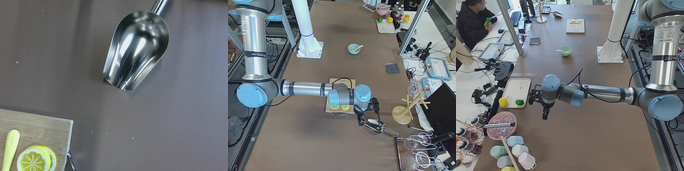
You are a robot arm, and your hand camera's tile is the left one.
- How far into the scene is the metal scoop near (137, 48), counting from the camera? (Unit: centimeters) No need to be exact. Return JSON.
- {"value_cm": 30}
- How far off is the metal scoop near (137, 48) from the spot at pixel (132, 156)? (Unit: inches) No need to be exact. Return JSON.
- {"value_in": 8}
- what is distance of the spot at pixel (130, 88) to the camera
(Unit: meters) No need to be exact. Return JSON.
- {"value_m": 0.31}
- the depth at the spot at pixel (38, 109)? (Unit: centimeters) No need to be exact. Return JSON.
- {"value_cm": 33}
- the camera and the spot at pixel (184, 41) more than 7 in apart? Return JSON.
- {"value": true}
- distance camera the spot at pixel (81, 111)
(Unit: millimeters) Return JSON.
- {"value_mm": 328}
